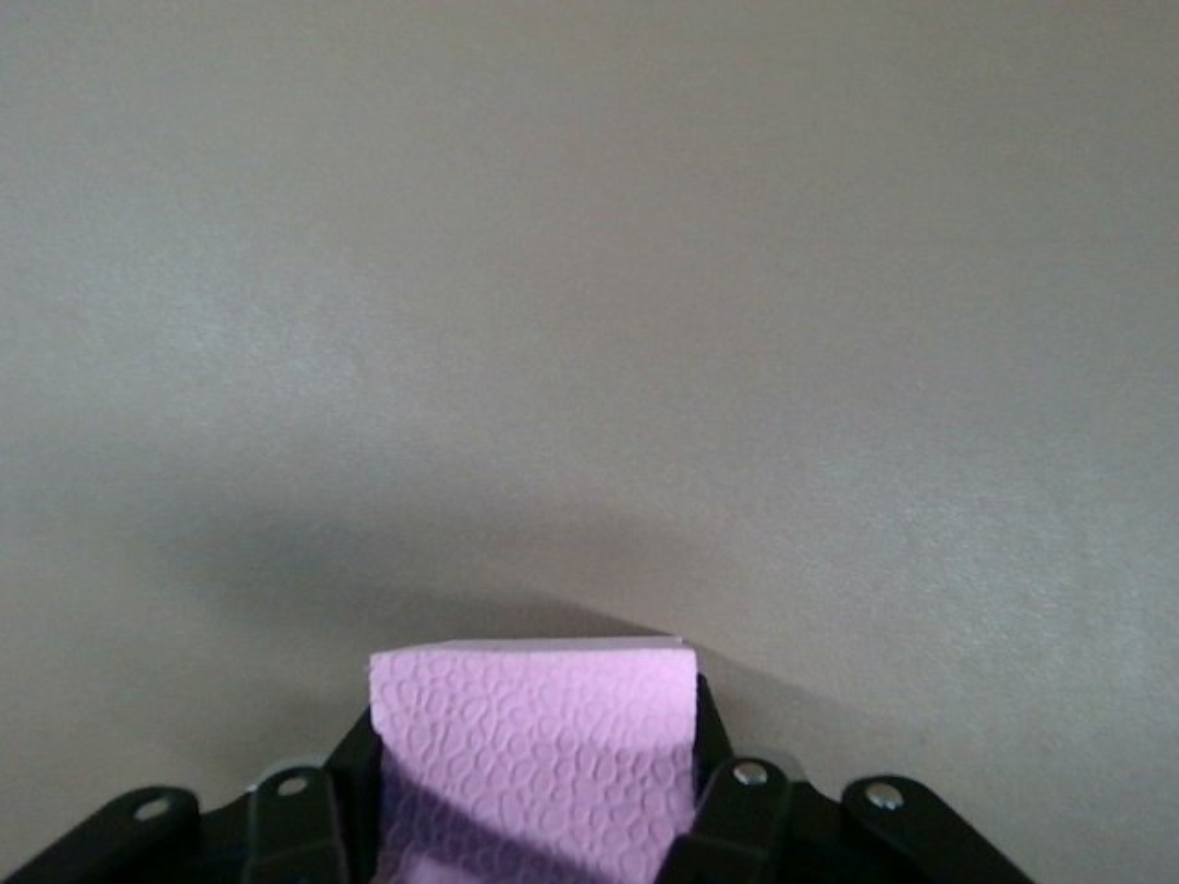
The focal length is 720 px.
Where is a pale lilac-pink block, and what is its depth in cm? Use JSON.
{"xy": [538, 756], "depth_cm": 12.7}
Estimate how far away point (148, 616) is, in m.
0.206
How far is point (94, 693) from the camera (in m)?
0.205
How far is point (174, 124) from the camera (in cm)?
22.8
